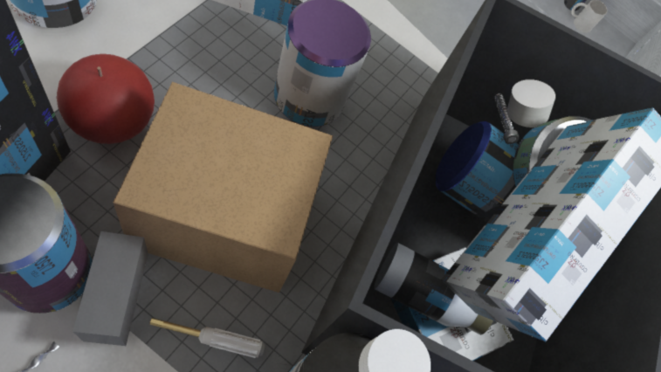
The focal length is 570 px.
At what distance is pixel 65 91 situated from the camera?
0.466m

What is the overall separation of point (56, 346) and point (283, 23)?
1.243ft

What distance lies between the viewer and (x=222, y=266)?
1.535 ft

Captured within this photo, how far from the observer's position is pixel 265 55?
59.5 centimetres

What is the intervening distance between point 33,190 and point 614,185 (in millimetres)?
366

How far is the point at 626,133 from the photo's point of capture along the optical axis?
358mm

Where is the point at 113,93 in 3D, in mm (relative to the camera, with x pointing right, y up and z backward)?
(-176, 76, -466)

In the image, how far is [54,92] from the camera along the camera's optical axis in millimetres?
531

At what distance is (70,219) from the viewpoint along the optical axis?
0.391 meters

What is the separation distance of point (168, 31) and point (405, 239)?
1.047 feet

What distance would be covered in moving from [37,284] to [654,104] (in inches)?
19.81

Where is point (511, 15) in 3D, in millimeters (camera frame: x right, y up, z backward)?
(153, 144, -470)

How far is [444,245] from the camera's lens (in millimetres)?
544

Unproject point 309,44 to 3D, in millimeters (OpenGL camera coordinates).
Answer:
(-18, 119, -475)

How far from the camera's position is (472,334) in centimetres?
48.0

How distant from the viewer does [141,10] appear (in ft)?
1.928
